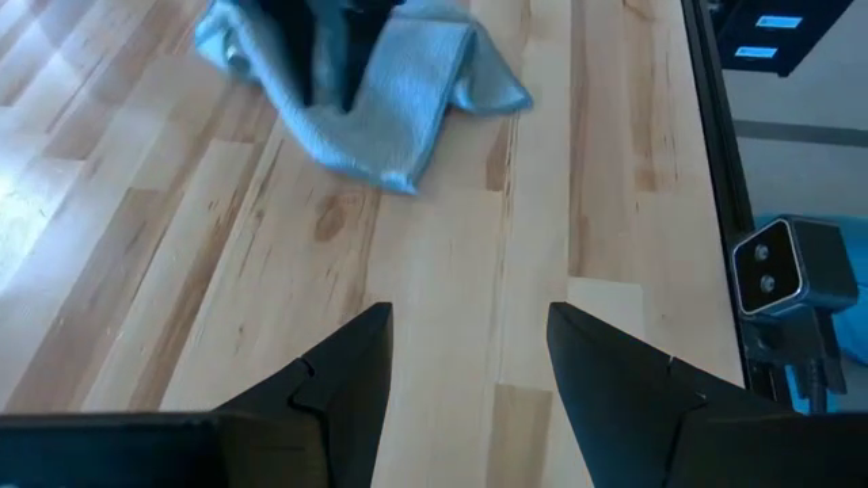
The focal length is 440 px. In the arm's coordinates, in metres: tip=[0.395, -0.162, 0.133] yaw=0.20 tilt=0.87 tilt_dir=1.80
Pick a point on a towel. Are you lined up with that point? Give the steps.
Towel: pixel (438, 67)
Going straight down, the gripper lands at: (465, 417)
Error right in the image ≈ -0.013 m
Error up in the image ≈ 0.215 m
Image right, in the arm's axes = (cos(yaw), sin(yaw)) = (cos(0.20), sin(0.20)) = (0.980, 0.199)
Image up, in the arm's axes = (-sin(yaw), cos(yaw)) = (-0.199, 0.980)
Move = error right · image right + error up · image up = -0.013 · (0.980, 0.199) + 0.215 · (-0.199, 0.980) = (-0.056, 0.208) m
Target = tip + move = (0.395, -0.162) + (-0.056, 0.208) = (0.339, 0.046) m
Distance to move = √((-0.056)² + 0.208²) = 0.215 m
Lined up (within 0.02 m)? 0.215 ≥ 0.02, so no
